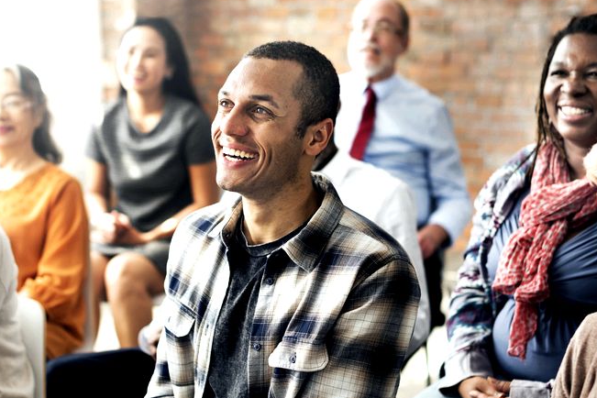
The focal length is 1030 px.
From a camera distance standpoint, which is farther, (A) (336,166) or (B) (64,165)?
(B) (64,165)

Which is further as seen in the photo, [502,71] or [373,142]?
[502,71]

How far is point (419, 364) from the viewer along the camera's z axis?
4.42m

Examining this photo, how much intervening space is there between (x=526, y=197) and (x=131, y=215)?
6.00 ft

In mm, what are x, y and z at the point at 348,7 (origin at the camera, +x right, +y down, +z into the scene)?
(283, -1100, 5945)

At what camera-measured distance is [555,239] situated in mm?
2148

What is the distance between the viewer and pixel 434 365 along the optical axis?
405 centimetres

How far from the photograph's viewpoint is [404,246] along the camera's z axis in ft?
8.26

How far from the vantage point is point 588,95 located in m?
2.22

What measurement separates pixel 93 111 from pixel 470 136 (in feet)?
7.04

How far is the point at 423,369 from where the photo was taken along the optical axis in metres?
4.33

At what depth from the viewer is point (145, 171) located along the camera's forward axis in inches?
145

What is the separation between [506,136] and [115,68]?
2.23 meters

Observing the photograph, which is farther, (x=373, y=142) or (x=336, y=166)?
(x=373, y=142)

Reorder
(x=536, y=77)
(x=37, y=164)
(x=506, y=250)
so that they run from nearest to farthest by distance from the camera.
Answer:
(x=506, y=250) → (x=37, y=164) → (x=536, y=77)

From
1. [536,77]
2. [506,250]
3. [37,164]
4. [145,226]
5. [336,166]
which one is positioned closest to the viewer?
[506,250]

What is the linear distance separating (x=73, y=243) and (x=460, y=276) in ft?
3.82

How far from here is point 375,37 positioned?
401 cm

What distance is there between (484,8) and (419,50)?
0.42m

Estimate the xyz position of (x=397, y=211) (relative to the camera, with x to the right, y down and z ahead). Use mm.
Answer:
(244, 31, 2546)

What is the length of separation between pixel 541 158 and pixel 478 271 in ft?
0.96

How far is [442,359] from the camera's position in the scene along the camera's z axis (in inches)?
94.1

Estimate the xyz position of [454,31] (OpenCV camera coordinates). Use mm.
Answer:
(866, -931, 5786)
